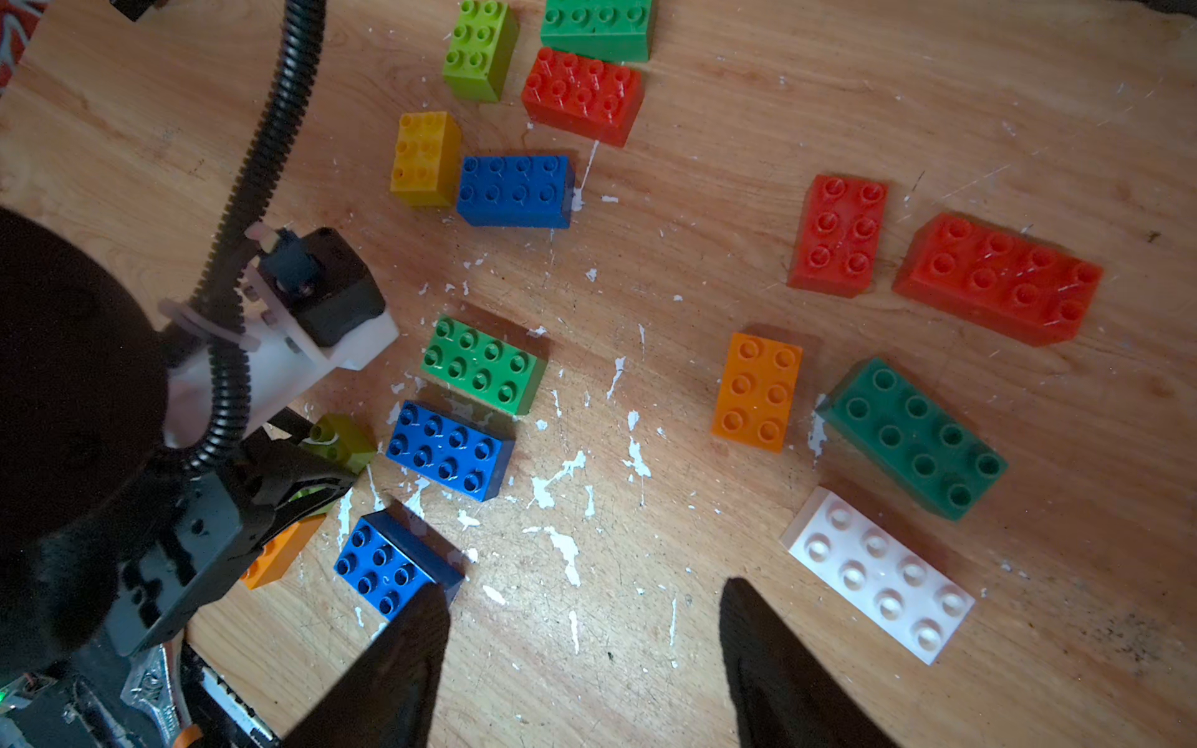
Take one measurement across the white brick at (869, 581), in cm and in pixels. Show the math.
Real size ≈ 3.1 cm
Endpoints: (852, 605), (899, 543)
Apparent size = sqrt((899 - 852)^2 + (605 - 543)^2) = 78 px
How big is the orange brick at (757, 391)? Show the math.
Real size ≈ 4.8 cm
Endpoints: (745, 444), (770, 339)
Apparent size = sqrt((770 - 745)^2 + (444 - 339)^2) = 108 px
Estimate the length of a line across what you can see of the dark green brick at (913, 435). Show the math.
Real size ≈ 3.5 cm
Endpoints: (884, 470), (939, 406)
Apparent size = sqrt((939 - 884)^2 + (470 - 406)^2) = 84 px
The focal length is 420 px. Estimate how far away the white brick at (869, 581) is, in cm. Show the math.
Distance = focal length * real size / apparent size = 420 * 3.1 / 78 = 16.7 cm
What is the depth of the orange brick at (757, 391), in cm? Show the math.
Distance = focal length * real size / apparent size = 420 * 4.8 / 108 = 18.7 cm
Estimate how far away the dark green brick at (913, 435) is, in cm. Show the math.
Distance = focal length * real size / apparent size = 420 * 3.5 / 84 = 17.5 cm
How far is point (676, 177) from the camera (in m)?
0.24
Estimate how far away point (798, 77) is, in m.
0.23
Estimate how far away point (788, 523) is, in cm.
20.5
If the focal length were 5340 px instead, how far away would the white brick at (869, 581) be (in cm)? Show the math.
Distance = focal length * real size / apparent size = 5340 * 3.1 / 78 = 212.2 cm
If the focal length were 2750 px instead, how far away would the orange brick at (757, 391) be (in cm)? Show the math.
Distance = focal length * real size / apparent size = 2750 * 4.8 / 108 = 122.2 cm
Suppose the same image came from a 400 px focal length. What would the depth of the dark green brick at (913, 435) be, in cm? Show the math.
Distance = focal length * real size / apparent size = 400 * 3.5 / 84 = 16.7 cm
